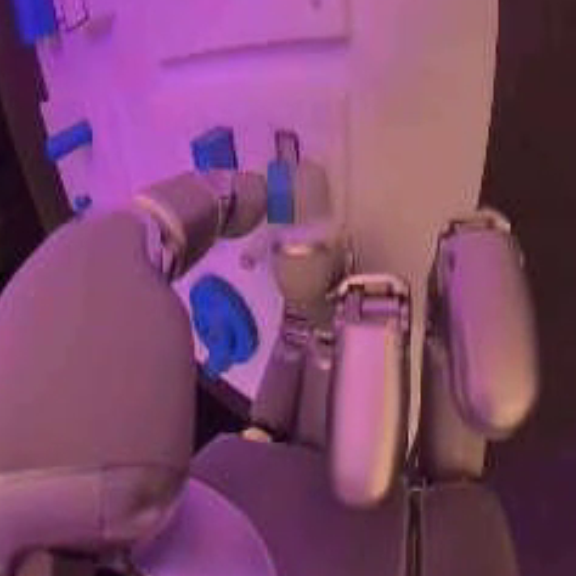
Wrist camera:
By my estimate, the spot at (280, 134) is 13.0cm from the camera.
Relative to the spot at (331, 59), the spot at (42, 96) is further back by 15.0cm.
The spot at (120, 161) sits 21.6cm from the camera.
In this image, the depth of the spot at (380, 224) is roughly 13.1cm.
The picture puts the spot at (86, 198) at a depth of 27.2cm.
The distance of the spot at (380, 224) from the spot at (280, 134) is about 5.0cm.
